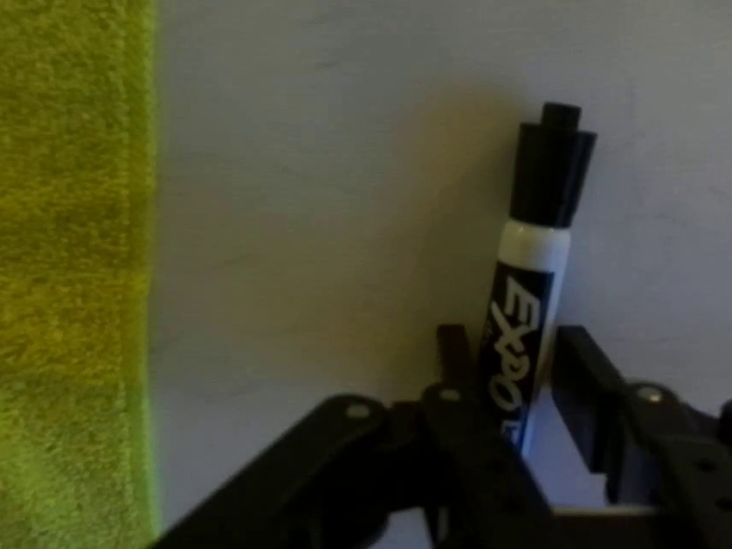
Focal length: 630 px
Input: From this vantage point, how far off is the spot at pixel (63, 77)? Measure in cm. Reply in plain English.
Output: From the lens, the spot at pixel (63, 77) is about 16.2 cm away.
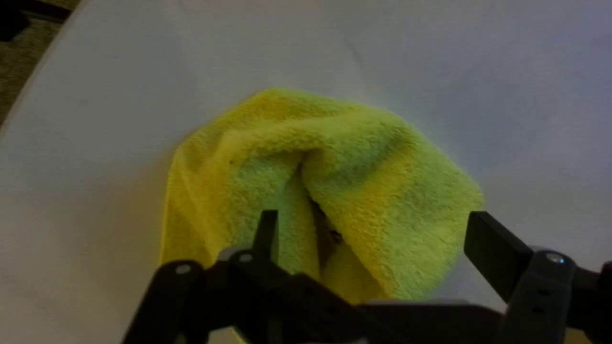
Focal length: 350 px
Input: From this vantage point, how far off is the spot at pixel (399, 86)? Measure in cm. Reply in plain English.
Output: From the lens, the spot at pixel (399, 86) is about 22.2 cm away.
